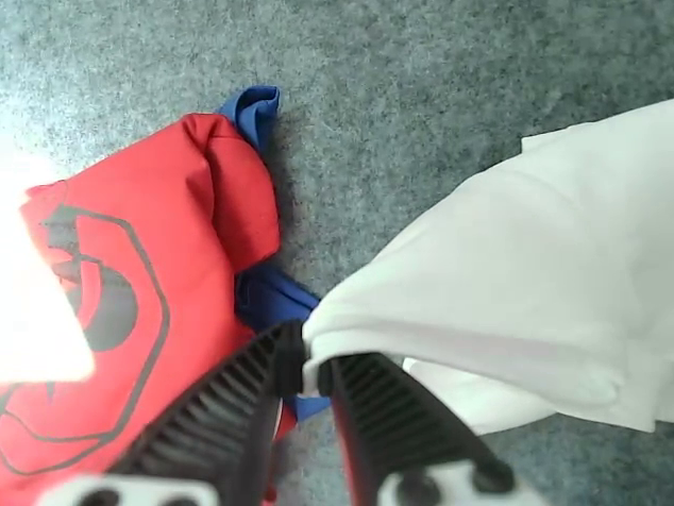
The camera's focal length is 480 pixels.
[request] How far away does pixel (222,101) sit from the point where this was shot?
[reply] Pixel (222,101) has a depth from the camera of 24.1 centimetres.
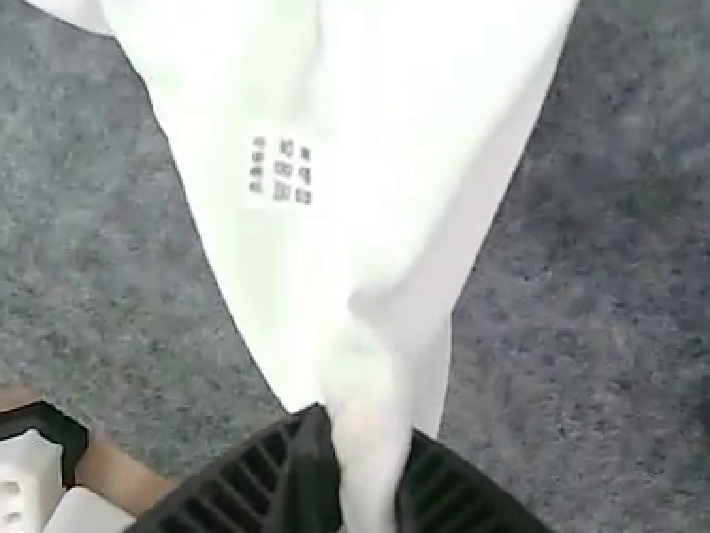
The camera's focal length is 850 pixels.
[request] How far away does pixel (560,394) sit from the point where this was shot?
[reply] Pixel (560,394) has a depth from the camera of 20.9 centimetres.
